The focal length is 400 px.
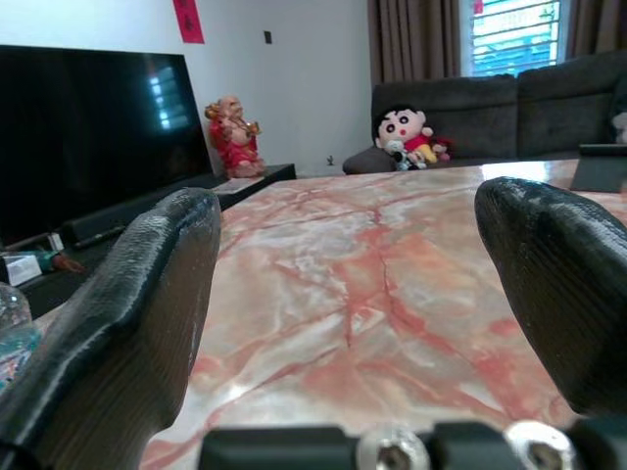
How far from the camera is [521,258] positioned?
0.080m

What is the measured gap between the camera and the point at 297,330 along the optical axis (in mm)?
357

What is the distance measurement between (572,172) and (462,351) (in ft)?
1.818

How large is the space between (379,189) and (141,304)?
2.433 ft

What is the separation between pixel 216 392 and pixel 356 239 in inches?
11.76

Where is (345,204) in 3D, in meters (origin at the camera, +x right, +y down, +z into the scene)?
(0.058, -0.047, 0.720)

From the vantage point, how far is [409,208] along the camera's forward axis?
636mm

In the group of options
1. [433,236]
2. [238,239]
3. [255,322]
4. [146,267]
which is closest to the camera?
[146,267]

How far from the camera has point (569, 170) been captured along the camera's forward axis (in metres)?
0.700

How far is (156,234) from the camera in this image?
0.069 meters

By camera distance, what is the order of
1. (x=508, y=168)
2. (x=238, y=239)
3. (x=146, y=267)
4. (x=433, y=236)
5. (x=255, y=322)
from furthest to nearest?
(x=508, y=168) → (x=238, y=239) → (x=433, y=236) → (x=255, y=322) → (x=146, y=267)

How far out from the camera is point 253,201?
2.804 feet

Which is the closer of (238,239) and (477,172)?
(238,239)

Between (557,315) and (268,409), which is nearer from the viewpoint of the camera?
(557,315)

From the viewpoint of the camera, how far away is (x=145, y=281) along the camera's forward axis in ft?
0.198

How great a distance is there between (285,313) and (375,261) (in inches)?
5.29

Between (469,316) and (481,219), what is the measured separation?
0.865 ft

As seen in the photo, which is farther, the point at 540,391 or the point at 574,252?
the point at 540,391

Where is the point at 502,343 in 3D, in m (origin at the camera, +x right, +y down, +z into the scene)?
(0.143, 0.085, 0.298)

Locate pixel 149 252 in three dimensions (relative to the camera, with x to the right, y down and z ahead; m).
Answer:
(-0.027, 0.004, 0.065)

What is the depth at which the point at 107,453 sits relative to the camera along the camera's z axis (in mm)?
61

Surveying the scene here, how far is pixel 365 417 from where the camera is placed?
0.253 m

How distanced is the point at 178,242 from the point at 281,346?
0.286m
